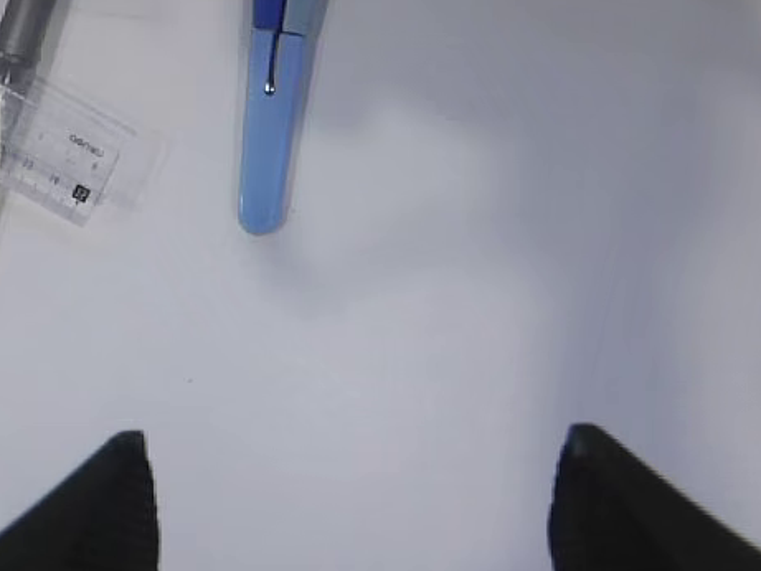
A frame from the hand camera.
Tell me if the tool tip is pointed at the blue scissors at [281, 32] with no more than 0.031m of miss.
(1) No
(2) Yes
(1)

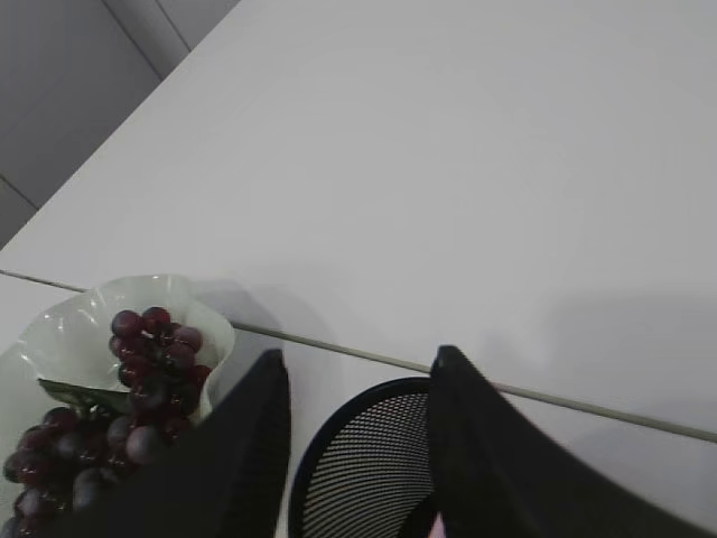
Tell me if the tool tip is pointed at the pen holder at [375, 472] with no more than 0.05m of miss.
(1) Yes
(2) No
(2)

